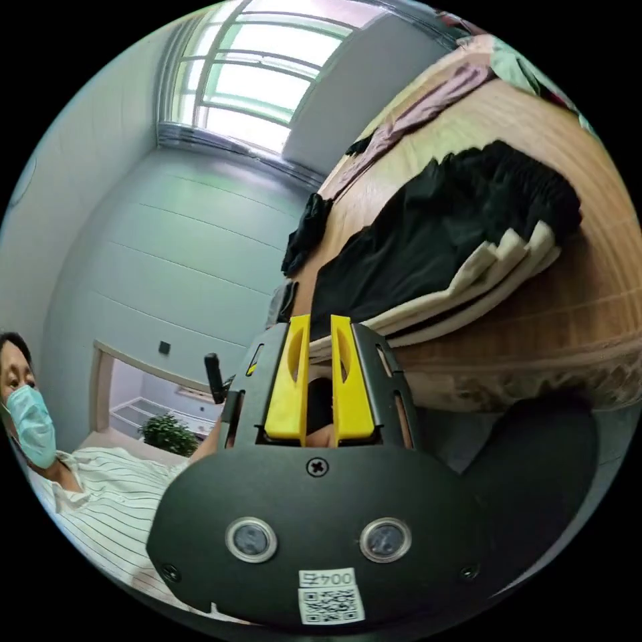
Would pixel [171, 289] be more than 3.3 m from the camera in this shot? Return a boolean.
False
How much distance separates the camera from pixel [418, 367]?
0.208 m
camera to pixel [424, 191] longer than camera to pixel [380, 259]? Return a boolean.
False
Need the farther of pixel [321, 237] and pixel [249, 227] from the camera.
Pixel [249, 227]
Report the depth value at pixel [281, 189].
2.154 m
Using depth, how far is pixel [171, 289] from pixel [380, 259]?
1.856 m
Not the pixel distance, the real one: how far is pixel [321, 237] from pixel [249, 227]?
1.464 m
